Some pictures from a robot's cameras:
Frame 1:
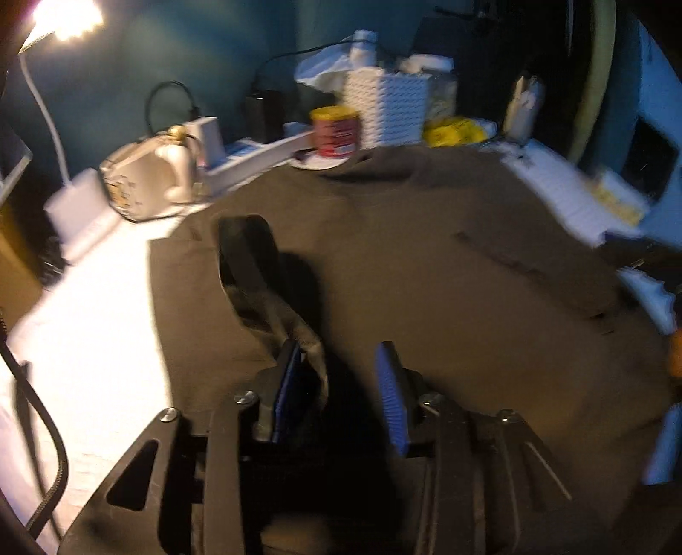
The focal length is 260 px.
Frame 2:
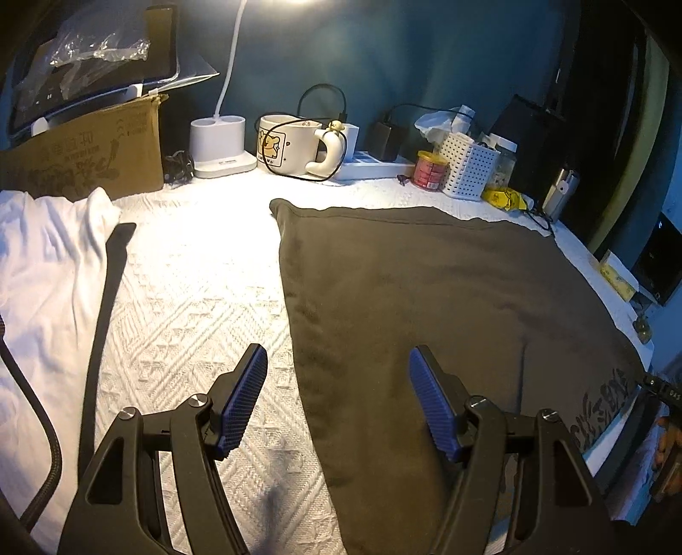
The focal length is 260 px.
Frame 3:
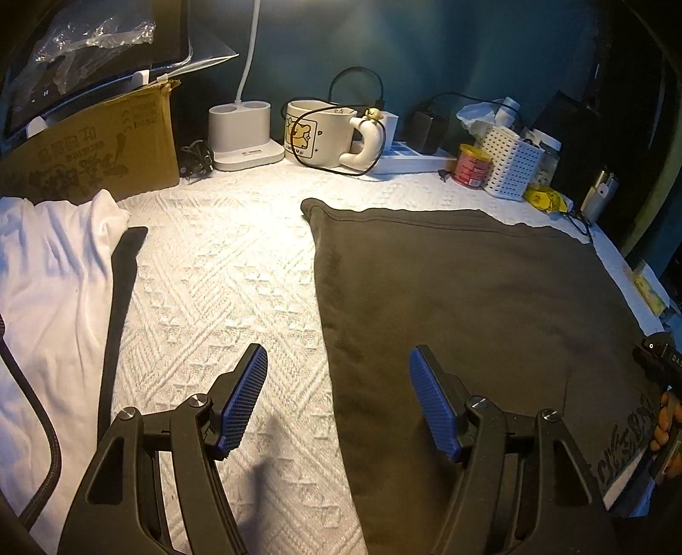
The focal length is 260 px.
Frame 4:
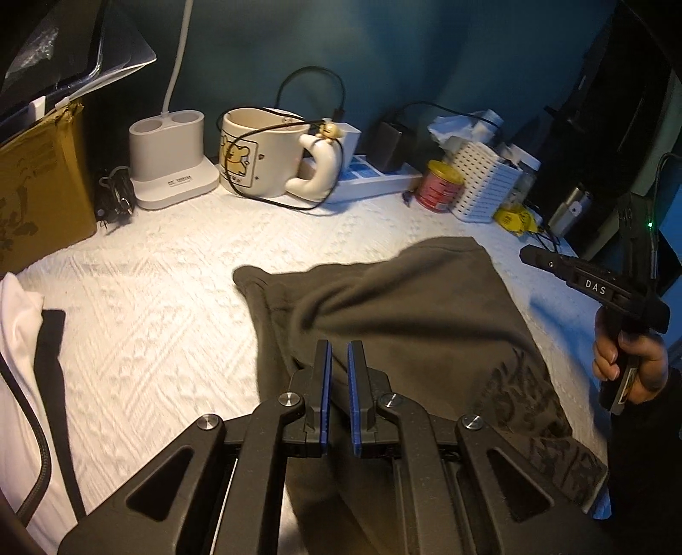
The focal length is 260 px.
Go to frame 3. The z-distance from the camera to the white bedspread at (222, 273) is 18.5 cm.
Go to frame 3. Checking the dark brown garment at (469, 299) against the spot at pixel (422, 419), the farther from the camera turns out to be the dark brown garment at (469, 299).
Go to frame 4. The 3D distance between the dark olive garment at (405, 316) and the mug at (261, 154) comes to 20.1 cm.
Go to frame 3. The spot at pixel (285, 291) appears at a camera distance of 18.5 cm.
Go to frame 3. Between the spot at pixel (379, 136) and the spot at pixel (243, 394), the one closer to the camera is the spot at pixel (243, 394).
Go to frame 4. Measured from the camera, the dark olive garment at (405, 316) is 18.4 cm away.
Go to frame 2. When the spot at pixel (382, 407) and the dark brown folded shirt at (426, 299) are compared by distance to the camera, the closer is the spot at pixel (382, 407).
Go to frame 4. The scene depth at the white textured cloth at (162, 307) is 15.6 cm.
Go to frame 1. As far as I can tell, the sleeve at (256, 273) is 12.9 cm from the camera.
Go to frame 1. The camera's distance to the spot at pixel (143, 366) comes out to 13.8 cm.
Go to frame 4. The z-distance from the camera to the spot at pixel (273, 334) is 16.1 cm.
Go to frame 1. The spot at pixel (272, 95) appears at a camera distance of 24.9 cm.
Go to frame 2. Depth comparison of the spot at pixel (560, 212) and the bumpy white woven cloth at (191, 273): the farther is the spot at pixel (560, 212).
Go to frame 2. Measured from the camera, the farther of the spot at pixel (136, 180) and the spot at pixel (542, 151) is the spot at pixel (542, 151).
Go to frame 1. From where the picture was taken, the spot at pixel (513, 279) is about 18.3 cm away.
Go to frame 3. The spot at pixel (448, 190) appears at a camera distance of 35.7 cm.
